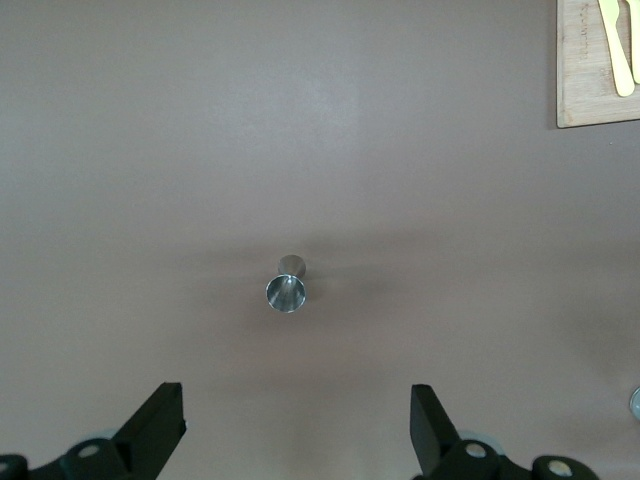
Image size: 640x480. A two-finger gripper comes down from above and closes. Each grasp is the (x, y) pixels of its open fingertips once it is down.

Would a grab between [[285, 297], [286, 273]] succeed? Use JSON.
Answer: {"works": false, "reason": "too_narrow"}

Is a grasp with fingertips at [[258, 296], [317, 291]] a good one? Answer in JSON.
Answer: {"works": true}

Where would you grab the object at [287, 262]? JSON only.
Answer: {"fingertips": [[261, 281], [313, 290]]}

